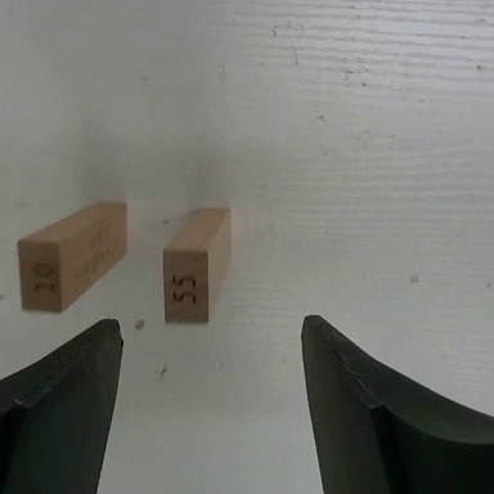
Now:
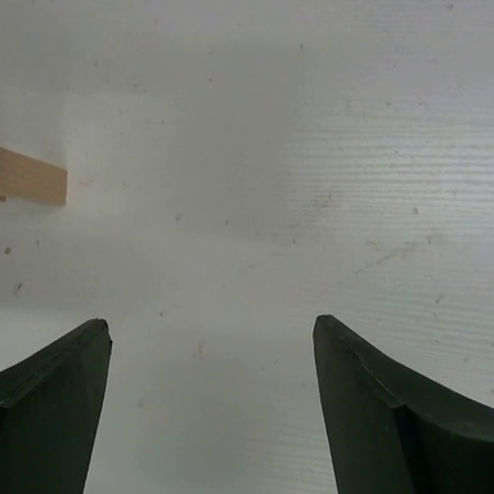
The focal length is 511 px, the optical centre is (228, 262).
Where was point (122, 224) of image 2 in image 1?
[327, 289]
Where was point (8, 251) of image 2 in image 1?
[141, 325]
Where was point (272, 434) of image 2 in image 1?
out of view
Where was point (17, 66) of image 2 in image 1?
[125, 30]
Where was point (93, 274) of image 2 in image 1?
[281, 356]
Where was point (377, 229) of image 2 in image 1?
out of view
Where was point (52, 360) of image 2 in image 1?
on the gripper
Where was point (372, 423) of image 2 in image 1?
on the gripper
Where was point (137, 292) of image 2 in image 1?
hidden
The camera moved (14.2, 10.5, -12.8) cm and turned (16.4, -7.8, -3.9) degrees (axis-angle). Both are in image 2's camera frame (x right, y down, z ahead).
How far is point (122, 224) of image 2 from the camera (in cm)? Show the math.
Match in image 1: (327, 289)
Lens distortion: small
Corrected for the turn = (327, 289) rotated by (-16.4, 7.8, 3.9) degrees = (403, 457)
Parallax in x = 403 - 122 = 281 px
Pixels from centre = 403 - 228 = 175 px
Depth = (focal length · move right - pixels from centre · move ahead) / parallax = (511 · 14.2 - 175 · (-12.8)) / 281 = (7256.2 - (-2240)) / 281 = 9496.2 / 281 = 33.8 cm
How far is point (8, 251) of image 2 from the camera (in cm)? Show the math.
Match in image 1: (141, 325)
Lens distortion: small
Corrected for the turn = (141, 325) rotated by (-16.4, 7.8, 3.9) degrees = (198, 477)
Parallax in y = 477 - 251 = 226 px
Pixels from centre = 477 - 262 = 215 px
Depth = (focal length · move down - pixels from centre · move ahead) / parallax = (511 · 10.5 - 215 · (-12.8)) / 226 = (5365.5 - (-2752)) / 226 = 8117.5 / 226 = 35.9 cm
